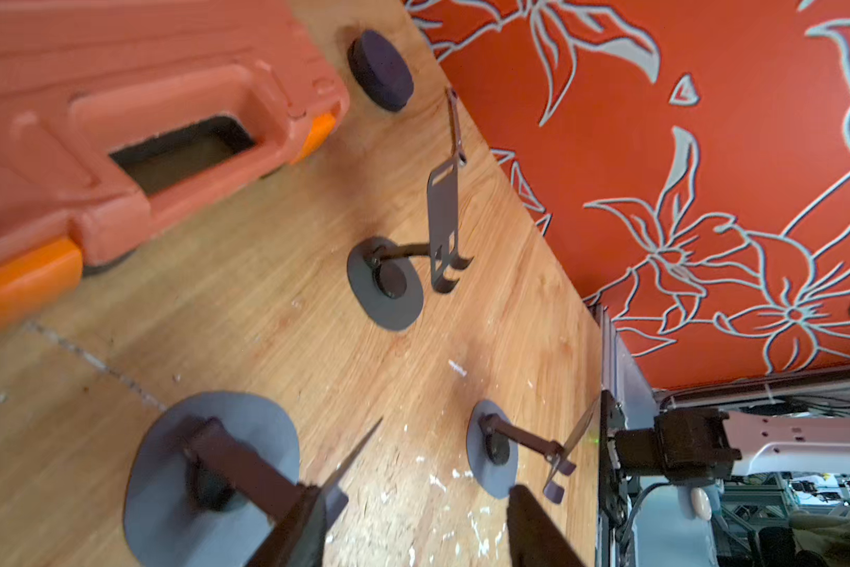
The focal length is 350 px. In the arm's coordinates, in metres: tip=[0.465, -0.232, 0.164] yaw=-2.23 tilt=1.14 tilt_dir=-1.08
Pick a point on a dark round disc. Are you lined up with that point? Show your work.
Dark round disc: pixel (379, 71)
Going straight down, the gripper lands at: (238, 508)
Offset right in the picture ≈ 0.047 m
Offset up in the picture ≈ 0.392 m
Picture right, in the arm's axes = (cos(yaw), sin(yaw)) = (cos(-2.23), sin(-2.23)) = (-0.612, -0.790)
Picture up, in the arm's axes = (-sin(yaw), cos(yaw)) = (0.790, -0.612)
Move = offset right * picture right + offset up * picture up = 0.047 * (-0.612, -0.790) + 0.392 * (0.790, -0.612) = (0.281, -0.277) m
New position = tip + move = (0.465, -0.232) + (0.281, -0.277) = (0.746, -0.509) m
Length of the move = sqrt(0.281^2 + (-0.277)^2) = 0.395 m
Lined up (within 0.02 m)? 0.395 >= 0.02, so no
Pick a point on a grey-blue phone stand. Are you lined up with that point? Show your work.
Grey-blue phone stand: pixel (210, 477)
Going straight down, the gripper lands at: (238, 508)
Offset right in the picture ≈ -0.017 m
Offset up in the picture ≈ 0.012 m
Picture right, in the arm's axes = (cos(yaw), sin(yaw)) = (cos(-2.23), sin(-2.23)) = (-0.612, -0.790)
Picture up, in the arm's axes = (-sin(yaw), cos(yaw)) = (0.790, -0.612)
Move = offset right * picture right + offset up * picture up = -0.017 * (-0.612, -0.790) + 0.012 * (0.790, -0.612) = (0.020, 0.006) m
New position = tip + move = (0.465, -0.232) + (0.020, 0.006) = (0.485, -0.226) m
Length of the move = sqrt(0.020^2 + 0.006^2) = 0.021 m
Lined up (within 0.02 m)? 0.021 >= 0.02, so no
